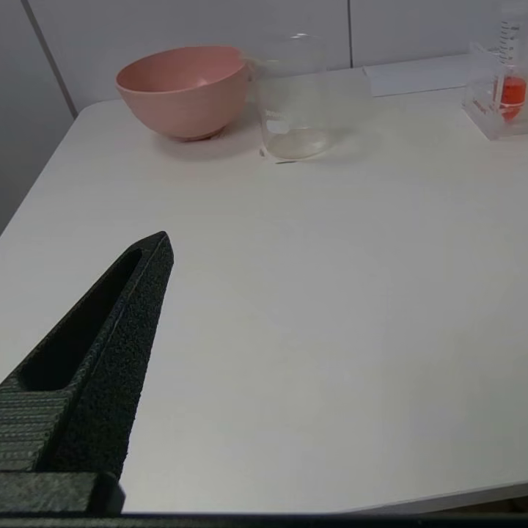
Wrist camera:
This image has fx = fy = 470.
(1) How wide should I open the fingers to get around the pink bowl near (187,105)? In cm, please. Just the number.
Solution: 12.7
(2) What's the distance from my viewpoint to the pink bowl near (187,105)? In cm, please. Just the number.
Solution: 48.5
